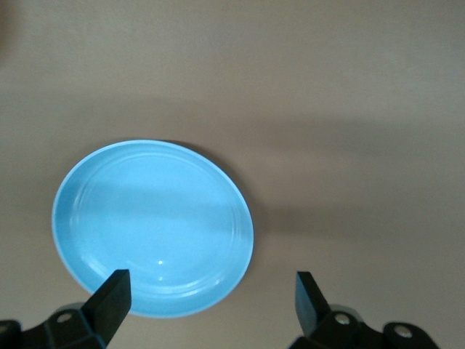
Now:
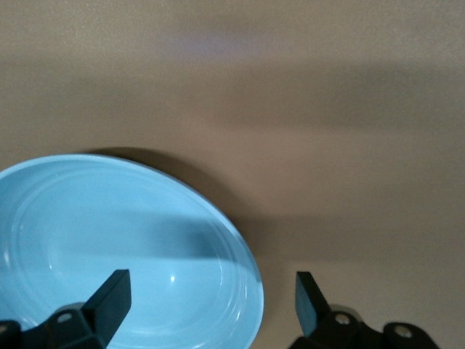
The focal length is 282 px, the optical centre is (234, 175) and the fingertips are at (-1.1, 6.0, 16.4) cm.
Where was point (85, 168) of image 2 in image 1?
[148, 152]
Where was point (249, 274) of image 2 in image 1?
[246, 239]
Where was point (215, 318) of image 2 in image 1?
[216, 269]
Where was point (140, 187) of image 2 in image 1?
[183, 170]
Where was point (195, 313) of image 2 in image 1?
[203, 264]
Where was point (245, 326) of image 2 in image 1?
[232, 276]
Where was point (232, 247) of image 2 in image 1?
[241, 221]
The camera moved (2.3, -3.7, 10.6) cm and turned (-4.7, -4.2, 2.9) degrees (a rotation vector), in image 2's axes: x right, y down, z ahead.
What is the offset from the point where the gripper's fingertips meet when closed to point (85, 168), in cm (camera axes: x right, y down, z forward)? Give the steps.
In image 1: (148, 152)
Lens distortion: small
With the camera's turn undone = (148, 152) rotated by (4.7, 4.2, -2.9) degrees = (168, 133)
Shift in x = 168 - 85 = 83 px
Pixels from centre = 168 - 234 = -66 px
Depth = (focal length · move right - pixels from centre · move ahead) / shift = (282 · 2.3 - (-66) · 10.6) / 83 = (648.6 - (-699.6)) / 83 = 1348.2 / 83 = 16.2 cm
Right of the camera = (x - centre x) · depth / focal length = (85 - 234) · 16.2 / 282 = -8.6 cm
Down from the camera = (y - centre y) · depth / focal length = (168 - 175) · 16.2 / 282 = -0.4 cm
Offset = (right, down, depth) - fingertips = (-8.6, -0.4, 16.2) - (-1.1, 6.0, 16.4) = (-7.5, -6.4, -0.2) cm
Between the fingers? no
